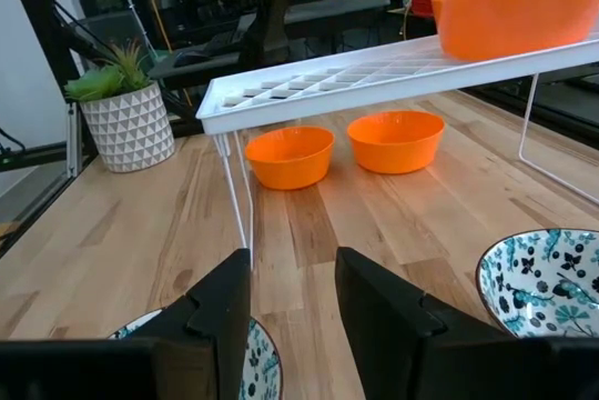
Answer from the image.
### how far is the hand from the white rack seen at (409, 61) at the finger tips
Roughly is fine. Say it as you would aloud.
twenty-eight centimetres

### Is the patterned bowl seen at (542, 273) leftward or rightward of the gripper?
right

### Camera-to-patterned bowl seen at (542, 273) range? Roughly is fine. Say it as you would aloud.
twenty-three centimetres

